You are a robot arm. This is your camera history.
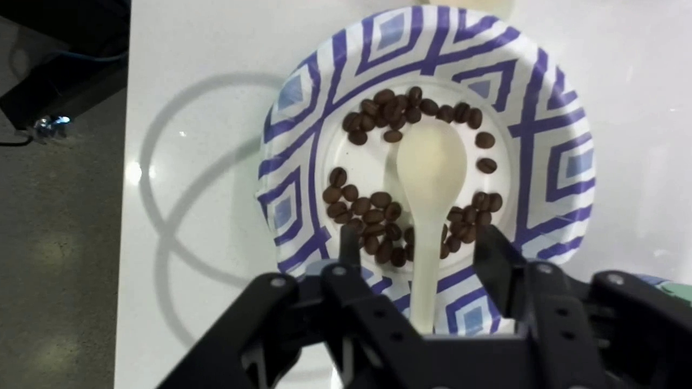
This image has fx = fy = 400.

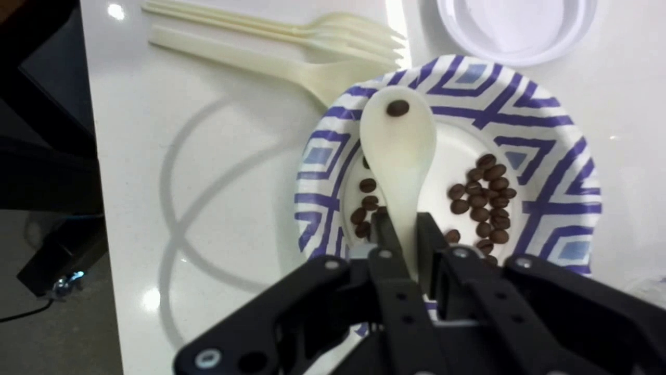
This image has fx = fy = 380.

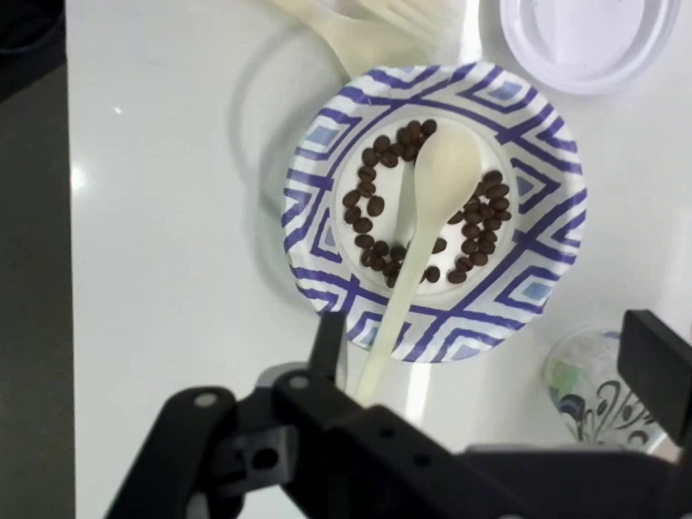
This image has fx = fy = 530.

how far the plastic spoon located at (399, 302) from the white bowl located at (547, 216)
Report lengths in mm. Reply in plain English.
The estimated distance from the white bowl located at (547, 216) to the plastic spoon located at (399, 302) is 91 millimeters.
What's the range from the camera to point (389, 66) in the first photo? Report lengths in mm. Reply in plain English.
Measured from the camera, point (389, 66) in the first photo is 174 millimeters away.
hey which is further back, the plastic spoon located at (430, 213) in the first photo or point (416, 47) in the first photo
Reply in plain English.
Looking at the plastic spoon located at (430, 213) in the first photo and point (416, 47) in the first photo, the one further back is the plastic spoon located at (430, 213) in the first photo.
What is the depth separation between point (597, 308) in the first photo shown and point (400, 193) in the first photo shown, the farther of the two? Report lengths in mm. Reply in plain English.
The difference in camera distance, point (400, 193) in the first photo shown minus point (597, 308) in the first photo shown, is 91 millimeters.
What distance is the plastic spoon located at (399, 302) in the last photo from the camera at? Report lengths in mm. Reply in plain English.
The plastic spoon located at (399, 302) in the last photo appears at a camera distance of 285 millimeters.
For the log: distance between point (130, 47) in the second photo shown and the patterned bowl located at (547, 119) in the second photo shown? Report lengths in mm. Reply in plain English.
The 3D distance between point (130, 47) in the second photo shown and the patterned bowl located at (547, 119) in the second photo shown comes to 227 millimeters.
